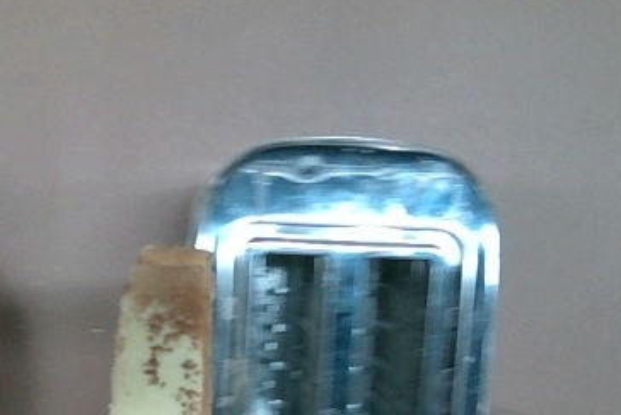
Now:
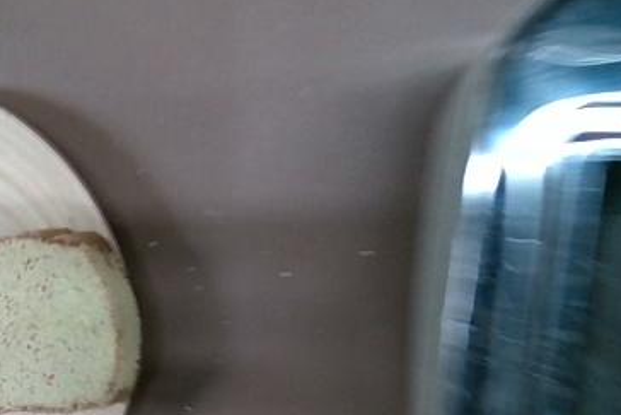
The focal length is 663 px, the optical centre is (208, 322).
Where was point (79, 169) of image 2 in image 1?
out of view
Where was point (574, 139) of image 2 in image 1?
[250, 240]
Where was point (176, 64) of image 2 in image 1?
[11, 168]
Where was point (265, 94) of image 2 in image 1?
[80, 195]
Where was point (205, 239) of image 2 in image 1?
[34, 304]
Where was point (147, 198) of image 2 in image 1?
out of view
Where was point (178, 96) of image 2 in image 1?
[12, 193]
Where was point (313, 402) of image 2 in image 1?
out of view
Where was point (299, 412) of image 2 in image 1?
out of view
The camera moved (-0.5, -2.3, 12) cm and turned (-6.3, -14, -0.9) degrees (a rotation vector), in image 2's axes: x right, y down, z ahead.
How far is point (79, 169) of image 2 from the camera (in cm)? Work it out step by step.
In image 1: out of view, so can't triangulate
Depth ≈ 41.8 cm
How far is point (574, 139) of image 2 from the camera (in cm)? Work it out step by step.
In image 1: (250, 240)
Lens distortion: small
Without the rotation = (250, 240) rotated by (6.3, 14, 0.9) degrees = (423, 161)
Parallax in x = 423 - 574 = -151 px
Pixels from centre = 423 - 208 = 215 px
Depth = (focal length · move right - pixels from centre · move ahead) / parallax = (663 · (-0.5) - 215 · 12) / (-151) = (-331.5 - 2580) / (-151) = -2911.5 / (-151) = 19.3 cm
